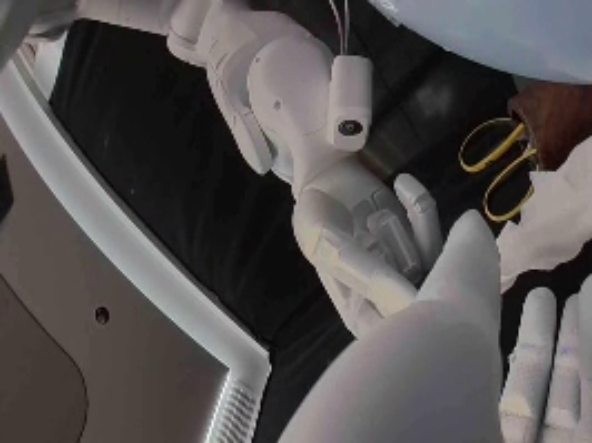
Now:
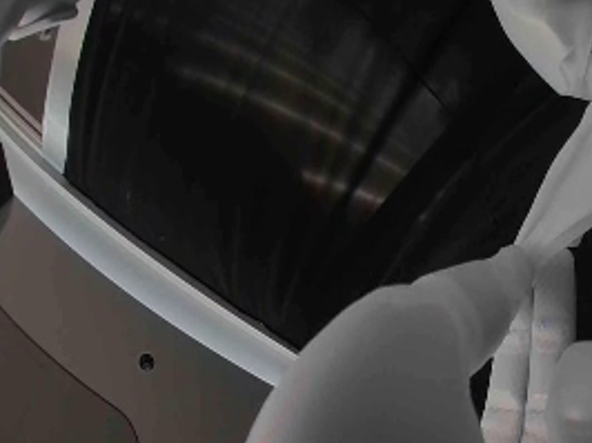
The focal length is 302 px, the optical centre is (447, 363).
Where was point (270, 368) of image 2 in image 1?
[220, 343]
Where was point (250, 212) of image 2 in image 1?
[218, 192]
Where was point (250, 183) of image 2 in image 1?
[221, 165]
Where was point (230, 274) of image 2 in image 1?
[192, 244]
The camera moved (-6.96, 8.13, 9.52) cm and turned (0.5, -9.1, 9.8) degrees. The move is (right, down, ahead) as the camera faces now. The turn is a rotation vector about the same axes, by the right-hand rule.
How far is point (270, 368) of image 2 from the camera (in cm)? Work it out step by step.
In image 1: (220, 343)
Lens distortion: too large to triangulate
Depth by eye: about 128.3 cm
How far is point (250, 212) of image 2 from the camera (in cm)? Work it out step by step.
In image 1: (218, 192)
Lens distortion: too large to triangulate
Depth by eye: about 96.0 cm
